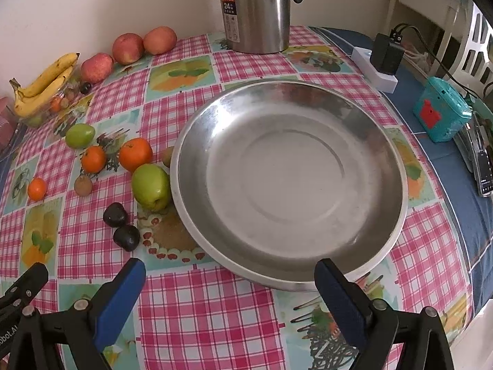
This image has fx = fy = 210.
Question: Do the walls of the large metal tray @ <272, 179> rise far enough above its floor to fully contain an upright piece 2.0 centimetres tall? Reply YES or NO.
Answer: YES

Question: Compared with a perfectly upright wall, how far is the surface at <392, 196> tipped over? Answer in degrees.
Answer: 30

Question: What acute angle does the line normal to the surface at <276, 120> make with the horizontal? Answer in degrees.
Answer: 83

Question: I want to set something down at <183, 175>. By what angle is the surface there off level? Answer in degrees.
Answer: 58

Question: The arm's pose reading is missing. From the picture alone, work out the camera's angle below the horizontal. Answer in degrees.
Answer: 61

